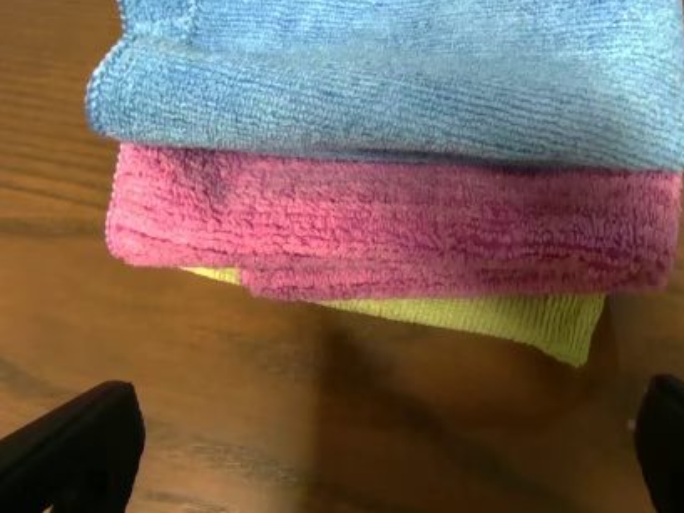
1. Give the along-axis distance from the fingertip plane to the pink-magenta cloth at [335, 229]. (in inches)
2.2
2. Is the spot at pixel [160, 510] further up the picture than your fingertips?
no
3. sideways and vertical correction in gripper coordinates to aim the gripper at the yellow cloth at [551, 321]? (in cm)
right 5.2, then down 2.8
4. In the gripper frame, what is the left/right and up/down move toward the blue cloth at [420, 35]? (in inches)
right 0.4, then up 2.0
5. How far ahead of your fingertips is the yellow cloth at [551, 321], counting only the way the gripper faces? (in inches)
2.4
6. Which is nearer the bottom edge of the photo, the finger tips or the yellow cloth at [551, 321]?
the finger tips
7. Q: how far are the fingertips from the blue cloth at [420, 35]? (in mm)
93
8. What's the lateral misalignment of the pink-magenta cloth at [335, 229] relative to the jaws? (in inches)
left 0.4
